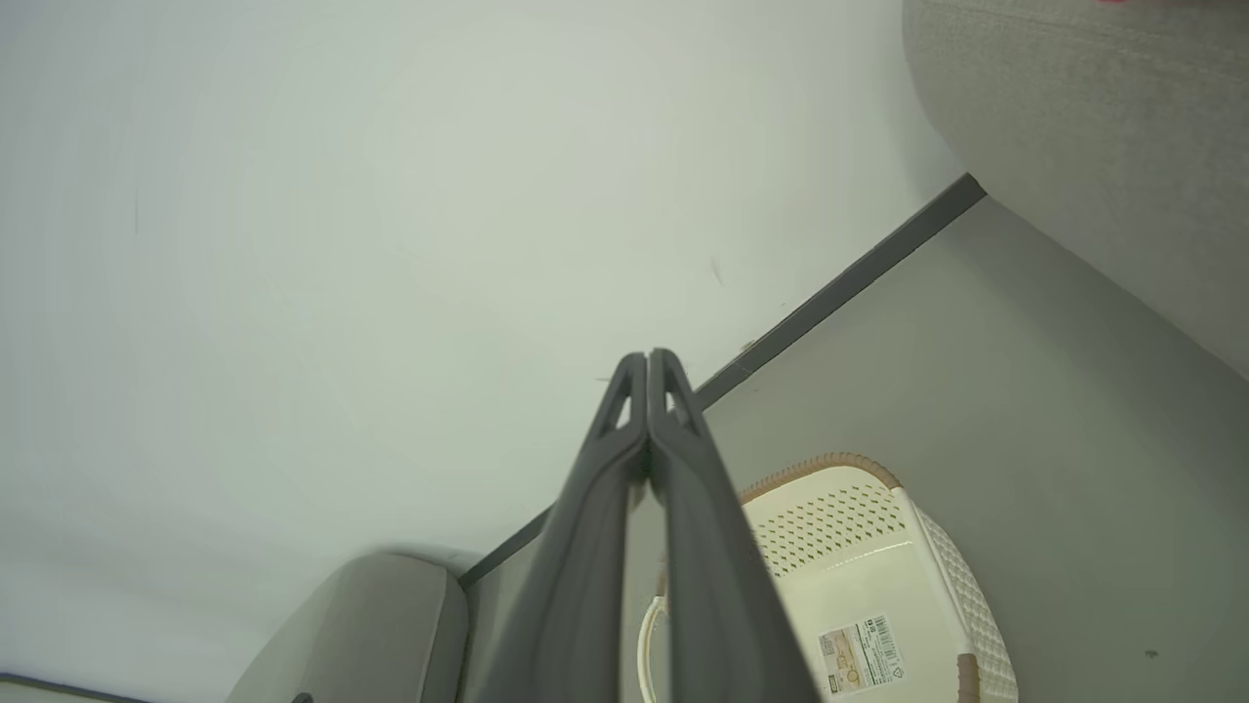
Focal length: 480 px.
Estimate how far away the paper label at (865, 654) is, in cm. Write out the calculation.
Real span ≈ 7.2 cm
Edge pixels: (824, 667), (896, 645)
Span in the image = √((896 - 824)² + (667 - 645)²) = 75 px
Distance from the camera = focal length · real span / span in the image = 480 · 7.2 / 75 = 46.1 cm
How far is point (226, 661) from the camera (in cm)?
126.6
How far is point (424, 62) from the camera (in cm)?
45.0
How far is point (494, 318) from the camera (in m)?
0.674
